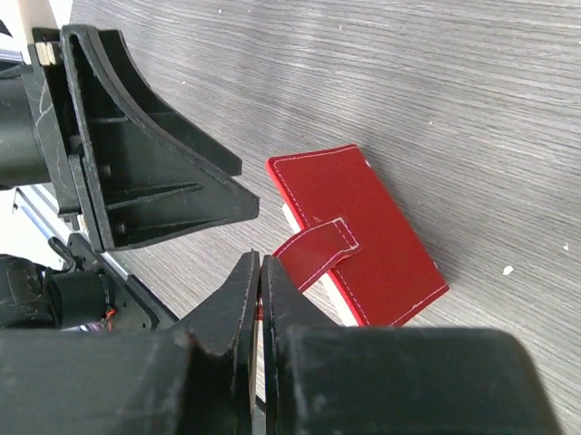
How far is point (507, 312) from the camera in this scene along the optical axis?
223 millimetres

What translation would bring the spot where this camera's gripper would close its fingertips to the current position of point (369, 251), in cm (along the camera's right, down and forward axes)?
(5.3, 0.0, 5.9)

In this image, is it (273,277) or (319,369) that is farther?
(273,277)

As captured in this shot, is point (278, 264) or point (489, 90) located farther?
point (489, 90)

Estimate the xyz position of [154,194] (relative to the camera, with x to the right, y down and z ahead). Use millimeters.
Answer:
(-66, -11, 186)

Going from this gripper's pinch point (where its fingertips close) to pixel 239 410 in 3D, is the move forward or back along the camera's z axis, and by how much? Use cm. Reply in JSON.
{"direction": "back", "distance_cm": 8.7}

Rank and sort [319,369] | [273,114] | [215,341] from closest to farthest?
[319,369], [215,341], [273,114]

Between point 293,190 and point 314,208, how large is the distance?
1.4 cm

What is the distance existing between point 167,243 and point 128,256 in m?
0.07

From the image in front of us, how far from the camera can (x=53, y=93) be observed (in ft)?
0.55

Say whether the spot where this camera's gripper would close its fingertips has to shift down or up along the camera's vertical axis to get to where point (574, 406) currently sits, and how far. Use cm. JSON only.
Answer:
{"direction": "down", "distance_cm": 7.9}

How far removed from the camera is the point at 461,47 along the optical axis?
23.3 centimetres

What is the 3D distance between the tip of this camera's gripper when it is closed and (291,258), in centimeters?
2.3

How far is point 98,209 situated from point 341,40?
20.1 centimetres

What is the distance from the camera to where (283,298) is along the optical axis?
3.86 inches

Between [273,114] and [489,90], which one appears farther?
[273,114]

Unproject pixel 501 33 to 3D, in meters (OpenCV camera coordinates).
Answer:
(0.116, -0.101, 0.222)

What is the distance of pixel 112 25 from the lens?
17.55 inches

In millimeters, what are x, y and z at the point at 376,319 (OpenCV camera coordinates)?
(39, 48, 185)

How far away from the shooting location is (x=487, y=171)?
227mm

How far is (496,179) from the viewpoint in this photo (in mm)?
225

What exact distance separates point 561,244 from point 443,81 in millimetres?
111

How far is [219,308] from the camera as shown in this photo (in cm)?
8.9

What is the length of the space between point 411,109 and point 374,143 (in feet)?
0.10

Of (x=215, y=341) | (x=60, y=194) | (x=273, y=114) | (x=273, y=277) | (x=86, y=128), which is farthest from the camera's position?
(x=273, y=114)

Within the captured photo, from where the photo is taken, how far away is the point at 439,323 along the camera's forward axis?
24.4 centimetres

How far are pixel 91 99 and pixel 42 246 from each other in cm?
49.9
